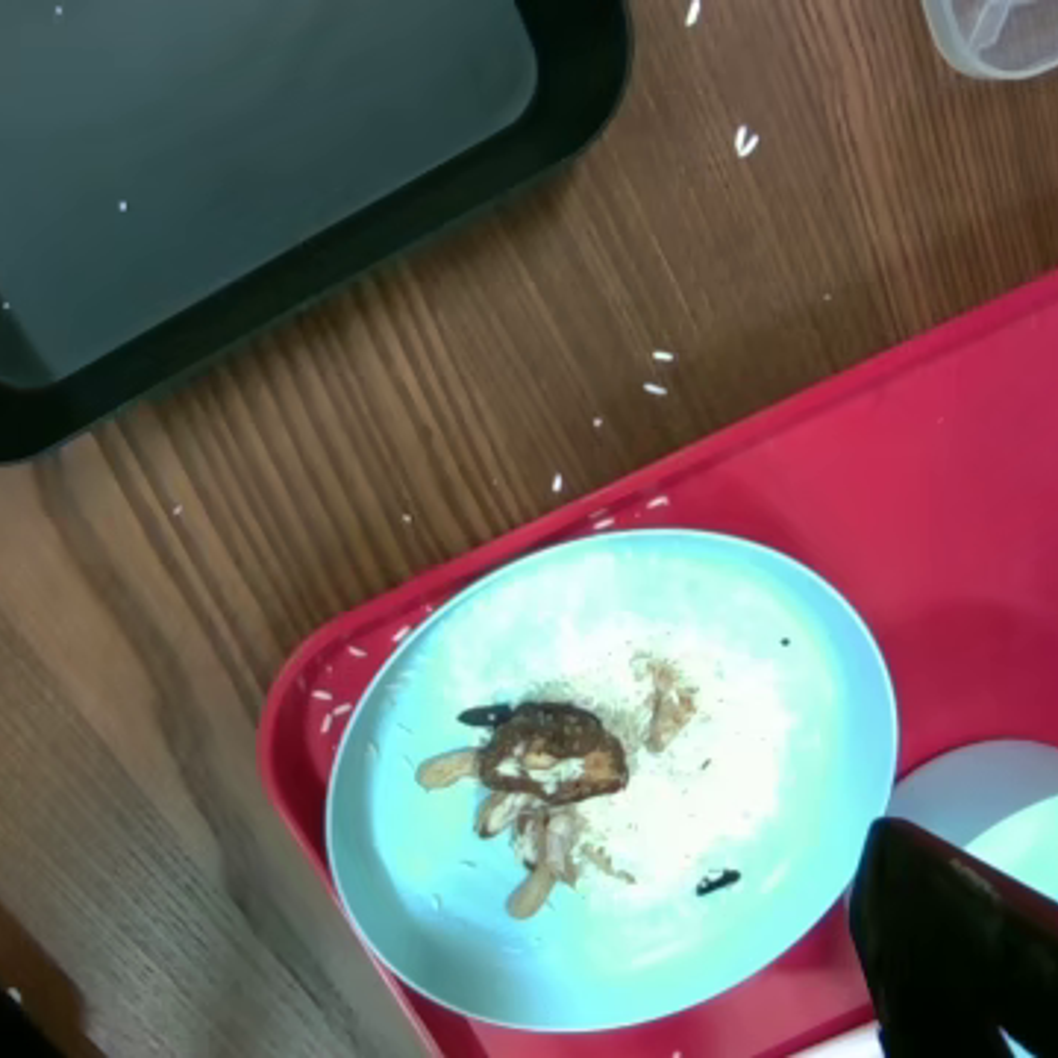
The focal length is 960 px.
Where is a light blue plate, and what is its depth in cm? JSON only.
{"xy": [595, 968], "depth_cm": 33.5}
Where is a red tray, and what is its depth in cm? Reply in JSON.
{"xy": [1000, 474], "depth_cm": 30.2}
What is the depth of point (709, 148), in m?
0.259
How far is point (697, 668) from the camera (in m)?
0.301
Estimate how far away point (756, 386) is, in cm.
28.4
